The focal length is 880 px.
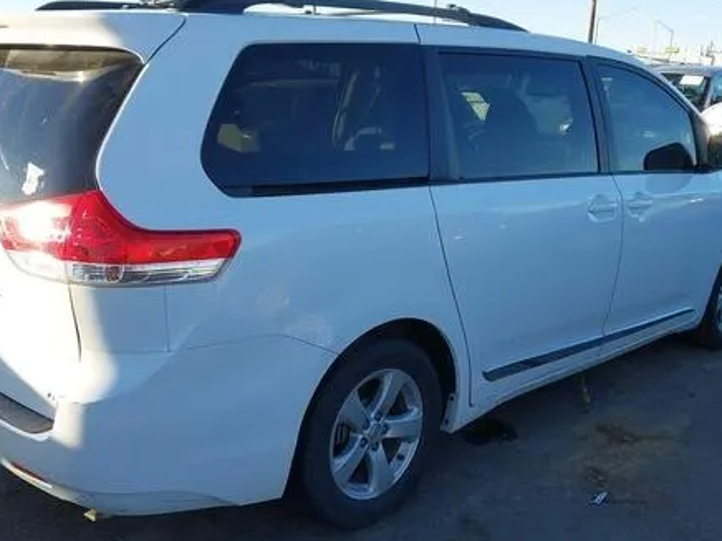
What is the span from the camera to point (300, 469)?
306 cm

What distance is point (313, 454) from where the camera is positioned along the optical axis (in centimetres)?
306

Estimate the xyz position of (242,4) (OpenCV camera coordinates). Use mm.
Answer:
(-405, -910, 3020)

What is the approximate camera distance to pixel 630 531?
3.43 meters

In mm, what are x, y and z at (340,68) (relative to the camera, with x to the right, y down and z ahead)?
(-74, -719, 3148)

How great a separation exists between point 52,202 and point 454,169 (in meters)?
1.58

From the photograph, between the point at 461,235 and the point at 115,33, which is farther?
the point at 461,235

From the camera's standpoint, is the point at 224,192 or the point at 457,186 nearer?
the point at 224,192

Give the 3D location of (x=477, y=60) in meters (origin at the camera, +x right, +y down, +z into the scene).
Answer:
(0.48, -0.87, 3.67)

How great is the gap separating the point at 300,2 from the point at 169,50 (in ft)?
2.61

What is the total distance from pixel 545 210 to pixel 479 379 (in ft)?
2.59

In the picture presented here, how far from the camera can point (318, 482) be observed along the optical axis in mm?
3113

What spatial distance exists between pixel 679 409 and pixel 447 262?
6.85 feet

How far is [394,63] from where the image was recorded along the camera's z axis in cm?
332

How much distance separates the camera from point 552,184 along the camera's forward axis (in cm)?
391

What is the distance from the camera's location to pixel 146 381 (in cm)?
254

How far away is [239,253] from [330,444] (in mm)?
851

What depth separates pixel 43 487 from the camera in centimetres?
272

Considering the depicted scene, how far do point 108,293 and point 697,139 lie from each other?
387 centimetres

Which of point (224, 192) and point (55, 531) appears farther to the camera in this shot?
point (55, 531)

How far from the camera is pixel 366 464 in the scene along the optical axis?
3385 mm
